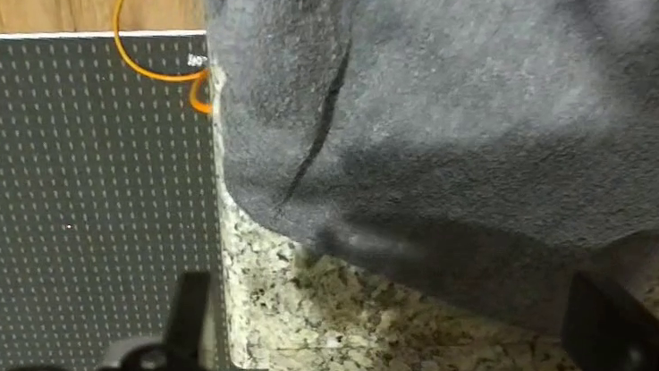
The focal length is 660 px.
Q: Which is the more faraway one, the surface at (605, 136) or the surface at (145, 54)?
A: surface at (145, 54)
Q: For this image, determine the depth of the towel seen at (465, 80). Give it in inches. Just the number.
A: 13.6
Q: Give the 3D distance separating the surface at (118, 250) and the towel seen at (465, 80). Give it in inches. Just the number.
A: 48.1
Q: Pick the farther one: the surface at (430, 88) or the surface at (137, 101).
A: surface at (137, 101)
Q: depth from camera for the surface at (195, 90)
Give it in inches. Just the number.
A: 50.1
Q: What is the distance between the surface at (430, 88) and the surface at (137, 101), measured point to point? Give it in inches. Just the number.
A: 40.1
